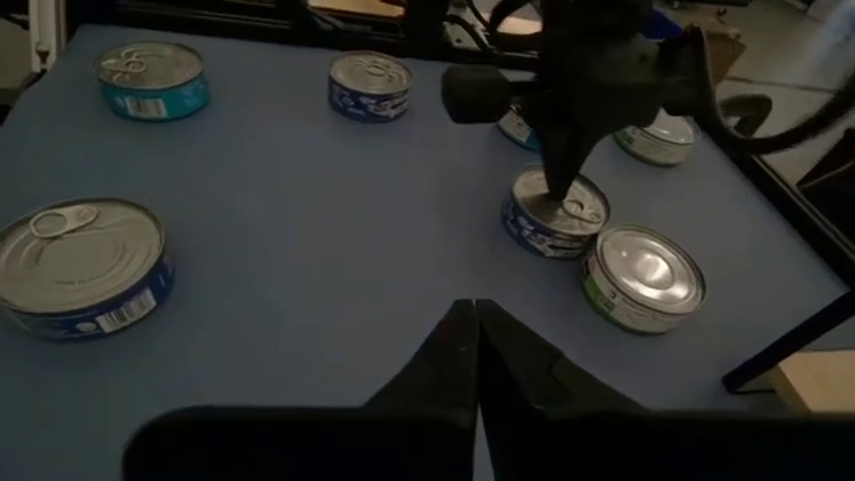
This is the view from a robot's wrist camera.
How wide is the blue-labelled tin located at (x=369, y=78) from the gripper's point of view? 77 mm
